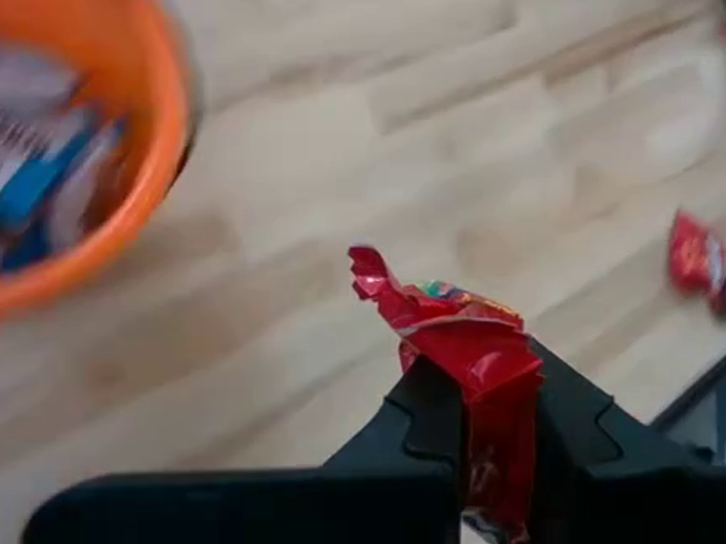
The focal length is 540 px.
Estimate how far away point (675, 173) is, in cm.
51.7
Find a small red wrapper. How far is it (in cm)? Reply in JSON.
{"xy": [698, 245], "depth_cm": 50.7}
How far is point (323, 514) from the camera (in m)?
0.04
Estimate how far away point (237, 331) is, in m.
0.34
